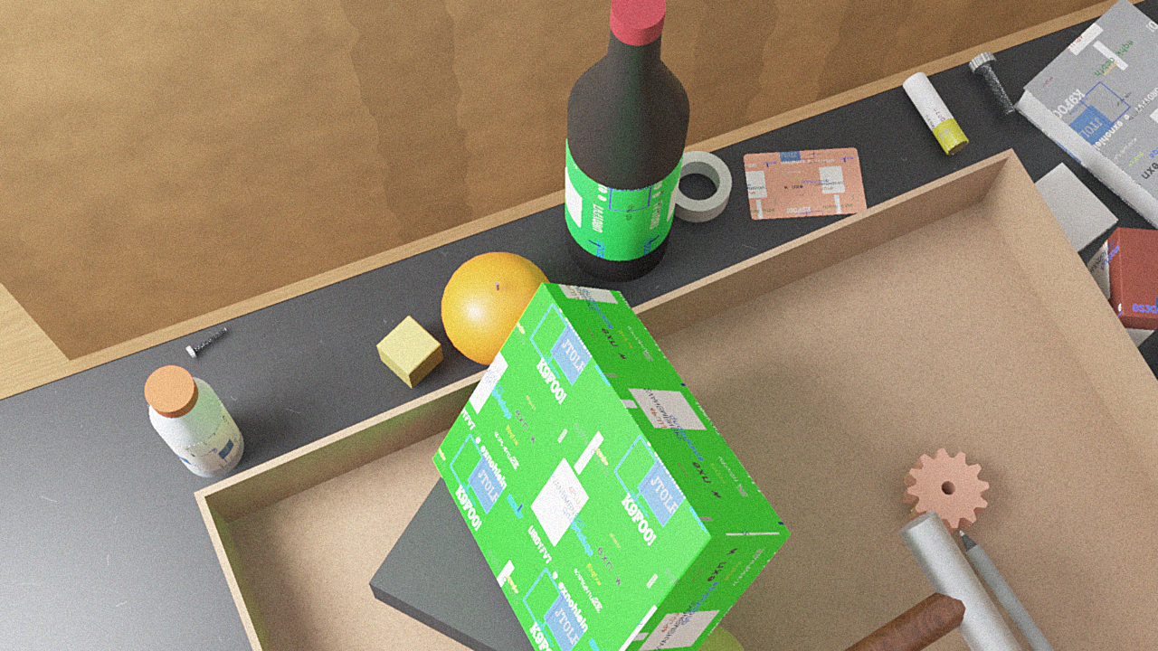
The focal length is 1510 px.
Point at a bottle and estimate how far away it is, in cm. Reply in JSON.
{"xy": [624, 149], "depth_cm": 90.9}
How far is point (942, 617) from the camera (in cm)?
91.6
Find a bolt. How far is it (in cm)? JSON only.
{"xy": [204, 343], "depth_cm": 106.1}
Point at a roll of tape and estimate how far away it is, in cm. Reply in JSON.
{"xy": [716, 174], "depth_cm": 110.8}
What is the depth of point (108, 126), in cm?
132.1
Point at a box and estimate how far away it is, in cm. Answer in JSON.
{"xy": [603, 485], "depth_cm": 86.1}
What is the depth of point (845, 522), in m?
1.025
